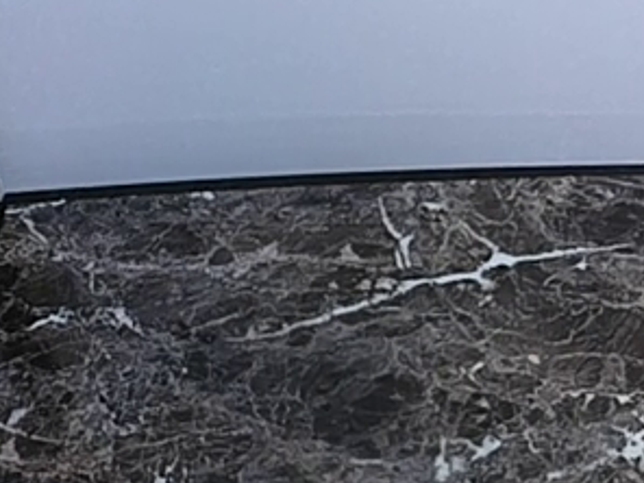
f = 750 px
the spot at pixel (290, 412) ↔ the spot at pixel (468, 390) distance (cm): 10.4
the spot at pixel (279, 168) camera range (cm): 57.9
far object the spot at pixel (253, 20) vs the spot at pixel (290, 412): spot at pixel (253, 20)
